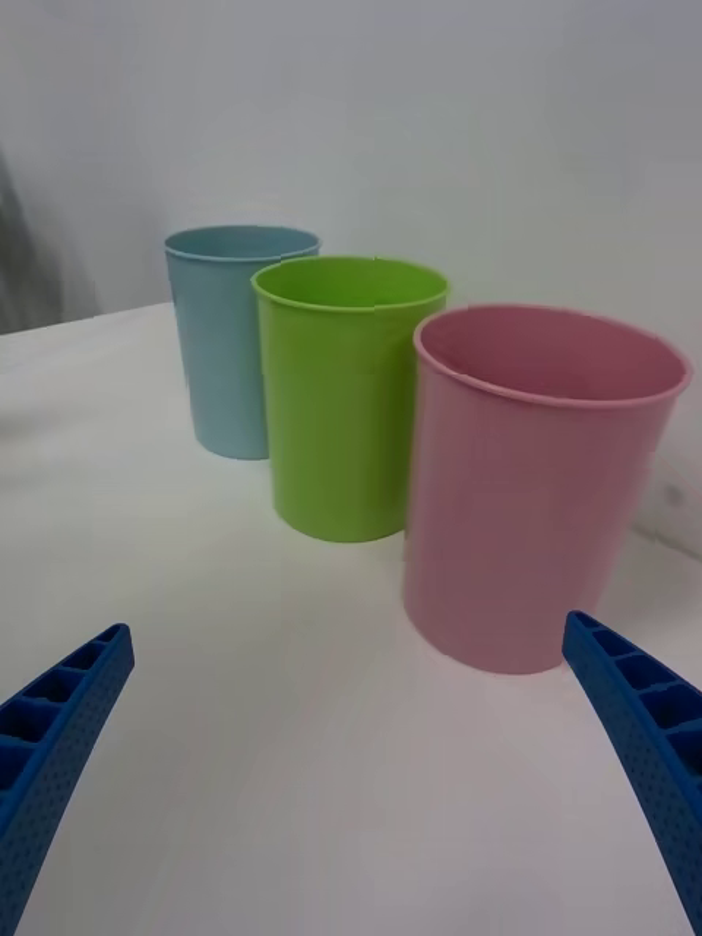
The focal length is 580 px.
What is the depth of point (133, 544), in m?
0.523
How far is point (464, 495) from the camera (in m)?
0.350
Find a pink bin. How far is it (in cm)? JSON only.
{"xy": [527, 462], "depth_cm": 31.6}
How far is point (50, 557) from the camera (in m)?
0.505
